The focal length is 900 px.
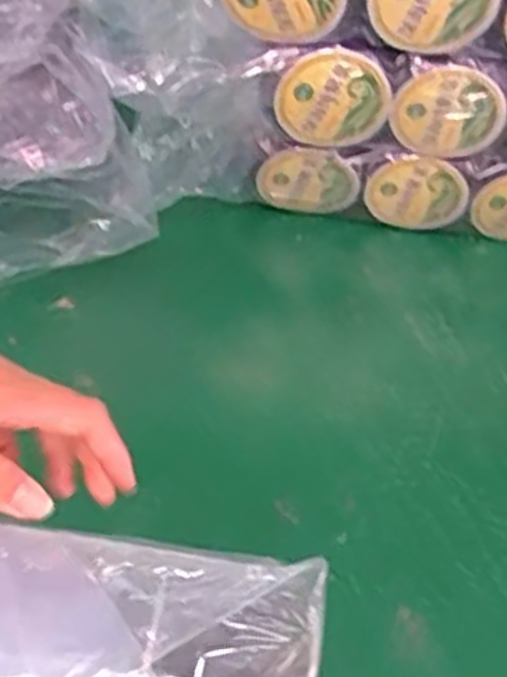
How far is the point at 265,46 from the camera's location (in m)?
1.188

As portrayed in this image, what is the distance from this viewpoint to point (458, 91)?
3.846 ft

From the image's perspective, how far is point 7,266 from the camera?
1311mm

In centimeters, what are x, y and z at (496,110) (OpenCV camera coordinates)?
(31.7, -29.6, 118.4)

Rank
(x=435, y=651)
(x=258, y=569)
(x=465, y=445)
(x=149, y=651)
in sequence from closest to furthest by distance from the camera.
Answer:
1. (x=149, y=651)
2. (x=258, y=569)
3. (x=435, y=651)
4. (x=465, y=445)

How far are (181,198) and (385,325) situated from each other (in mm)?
371

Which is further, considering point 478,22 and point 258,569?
point 478,22

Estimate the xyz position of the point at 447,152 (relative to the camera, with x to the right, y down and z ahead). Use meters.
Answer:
(0.269, -0.256, 1.255)

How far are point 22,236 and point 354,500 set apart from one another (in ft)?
2.009

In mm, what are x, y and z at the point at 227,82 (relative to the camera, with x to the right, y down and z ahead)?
(-35, -347, 1248)

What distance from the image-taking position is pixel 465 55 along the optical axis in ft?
3.780

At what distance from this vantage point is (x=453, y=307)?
52.66 inches

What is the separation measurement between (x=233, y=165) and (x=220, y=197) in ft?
0.171

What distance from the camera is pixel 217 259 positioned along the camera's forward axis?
4.636 ft

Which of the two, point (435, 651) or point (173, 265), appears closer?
point (435, 651)

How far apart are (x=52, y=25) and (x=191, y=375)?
0.503 metres

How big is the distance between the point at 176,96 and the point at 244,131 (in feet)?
0.361

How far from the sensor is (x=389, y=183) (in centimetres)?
133.9

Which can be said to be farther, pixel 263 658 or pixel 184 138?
pixel 184 138

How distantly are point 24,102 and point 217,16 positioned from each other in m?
0.307

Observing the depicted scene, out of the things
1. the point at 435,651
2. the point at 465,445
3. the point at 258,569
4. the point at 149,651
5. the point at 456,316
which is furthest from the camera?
the point at 456,316

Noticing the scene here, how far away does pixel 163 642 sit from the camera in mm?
407

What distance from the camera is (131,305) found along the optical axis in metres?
1.333
